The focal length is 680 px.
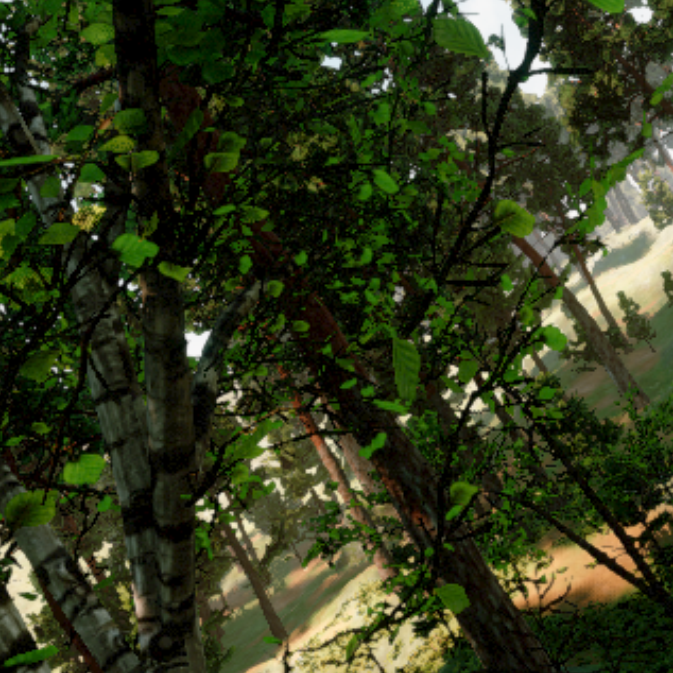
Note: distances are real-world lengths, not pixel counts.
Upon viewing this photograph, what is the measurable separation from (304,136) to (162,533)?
88.3ft

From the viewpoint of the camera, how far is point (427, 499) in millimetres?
10038

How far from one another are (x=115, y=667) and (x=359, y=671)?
90.6 ft

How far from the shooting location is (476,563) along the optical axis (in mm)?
9885

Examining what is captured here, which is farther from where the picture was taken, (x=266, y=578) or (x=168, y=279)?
(x=266, y=578)

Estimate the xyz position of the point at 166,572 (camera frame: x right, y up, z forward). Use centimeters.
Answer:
(-94, -132, 420)

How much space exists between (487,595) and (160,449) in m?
7.29

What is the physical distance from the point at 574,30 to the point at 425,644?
29.1 meters

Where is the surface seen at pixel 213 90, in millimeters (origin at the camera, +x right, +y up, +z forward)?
(-432, 899, 2447)

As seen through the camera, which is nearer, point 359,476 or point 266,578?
point 359,476

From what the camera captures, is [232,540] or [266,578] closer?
[232,540]

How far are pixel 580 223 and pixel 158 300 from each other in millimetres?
2847

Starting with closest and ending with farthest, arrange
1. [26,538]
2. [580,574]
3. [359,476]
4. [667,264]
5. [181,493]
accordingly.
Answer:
[181,493]
[26,538]
[580,574]
[359,476]
[667,264]

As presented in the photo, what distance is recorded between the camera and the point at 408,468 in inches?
400

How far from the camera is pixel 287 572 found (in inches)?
2647

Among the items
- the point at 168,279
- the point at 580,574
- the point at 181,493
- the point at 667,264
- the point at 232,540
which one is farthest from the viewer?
the point at 667,264

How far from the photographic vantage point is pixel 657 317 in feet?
181

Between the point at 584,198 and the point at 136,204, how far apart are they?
51362 millimetres

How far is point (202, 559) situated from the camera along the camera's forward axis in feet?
136

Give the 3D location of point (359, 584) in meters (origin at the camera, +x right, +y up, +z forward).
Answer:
(1.56, -13.20, 38.40)

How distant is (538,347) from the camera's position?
17.5 ft

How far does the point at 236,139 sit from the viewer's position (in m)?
3.73

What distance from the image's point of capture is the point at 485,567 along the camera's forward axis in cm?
998
